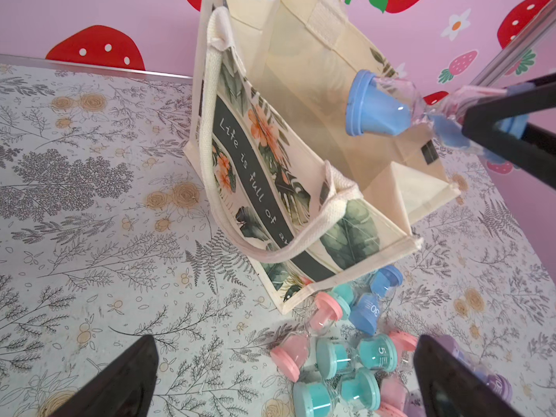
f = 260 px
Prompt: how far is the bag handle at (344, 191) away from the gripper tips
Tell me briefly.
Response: Roughly 10.6 centimeters.

